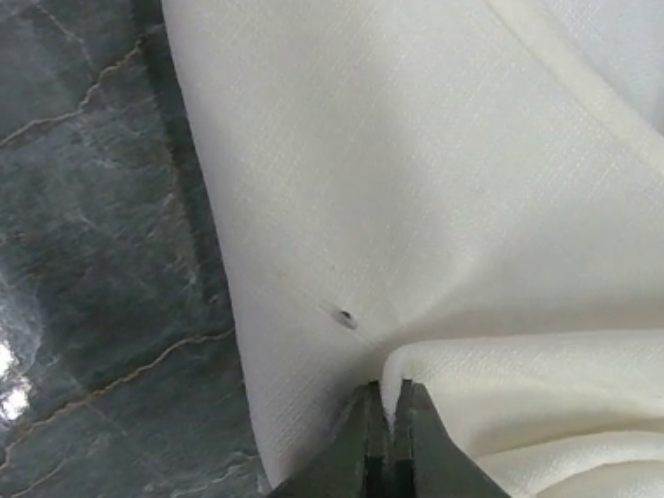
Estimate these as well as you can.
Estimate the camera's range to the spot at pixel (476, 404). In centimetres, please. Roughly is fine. Approx. 16 centimetres.
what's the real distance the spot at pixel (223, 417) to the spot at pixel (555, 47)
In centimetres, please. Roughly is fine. Approx. 12 centimetres.
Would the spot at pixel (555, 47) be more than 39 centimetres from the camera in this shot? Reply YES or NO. NO.
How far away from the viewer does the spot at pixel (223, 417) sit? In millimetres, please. Approx. 155 millimetres.
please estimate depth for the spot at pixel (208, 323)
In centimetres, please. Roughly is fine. Approx. 15 centimetres.
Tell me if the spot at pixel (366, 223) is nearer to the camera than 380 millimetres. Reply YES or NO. YES.
